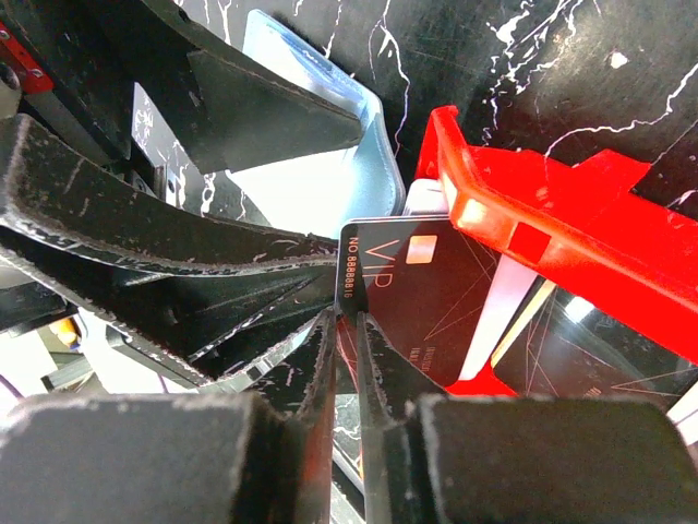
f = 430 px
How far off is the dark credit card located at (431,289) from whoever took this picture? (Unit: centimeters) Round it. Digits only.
15
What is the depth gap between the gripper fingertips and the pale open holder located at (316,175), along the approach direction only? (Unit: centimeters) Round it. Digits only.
10
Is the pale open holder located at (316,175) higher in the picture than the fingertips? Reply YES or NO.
YES
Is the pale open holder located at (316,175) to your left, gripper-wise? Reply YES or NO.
YES
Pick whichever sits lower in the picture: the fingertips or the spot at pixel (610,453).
the spot at pixel (610,453)
